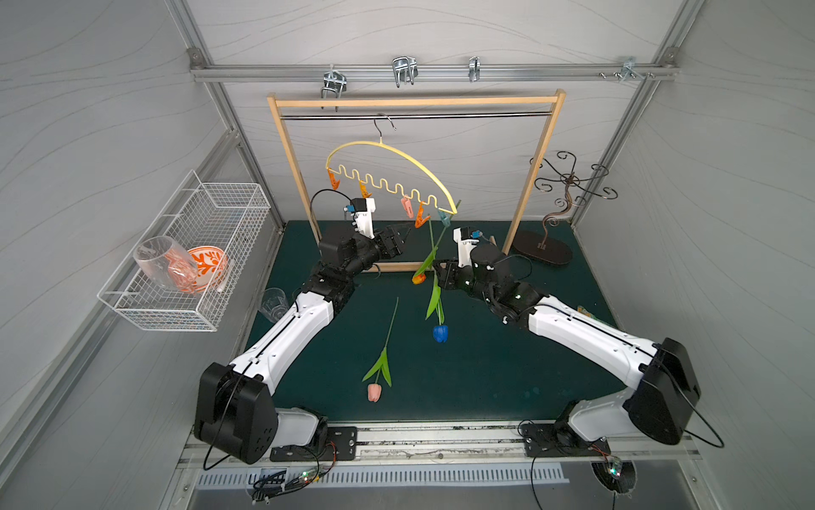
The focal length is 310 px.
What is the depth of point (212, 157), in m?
0.85
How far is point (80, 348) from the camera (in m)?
0.50
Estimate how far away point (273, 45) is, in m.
0.79
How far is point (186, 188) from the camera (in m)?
0.76
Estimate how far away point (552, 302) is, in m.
0.56
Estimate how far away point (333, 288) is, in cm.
58.8
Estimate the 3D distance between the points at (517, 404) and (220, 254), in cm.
80.7
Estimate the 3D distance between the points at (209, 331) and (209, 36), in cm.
74.4
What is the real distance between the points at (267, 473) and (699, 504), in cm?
98.9
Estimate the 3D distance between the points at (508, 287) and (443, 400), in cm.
39.0
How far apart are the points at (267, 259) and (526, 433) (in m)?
1.03
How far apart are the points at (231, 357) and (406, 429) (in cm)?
57.5
